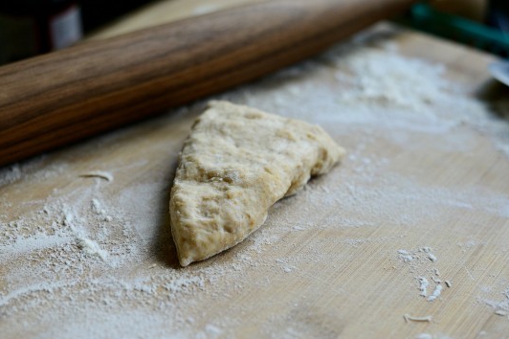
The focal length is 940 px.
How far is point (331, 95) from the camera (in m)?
0.572
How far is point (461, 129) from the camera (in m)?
0.547
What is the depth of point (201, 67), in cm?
53.4
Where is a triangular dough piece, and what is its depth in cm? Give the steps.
Location: (240, 174)
Edge pixels: (171, 230), (305, 123)
Apparent size = √((305 − 171)² + (230 − 123)²) = 171 px
Real size ≈ 8.5 cm
Distance from the camera = focal length × real size / apparent size = 940 × 8.5 / 171 = 46.7 cm
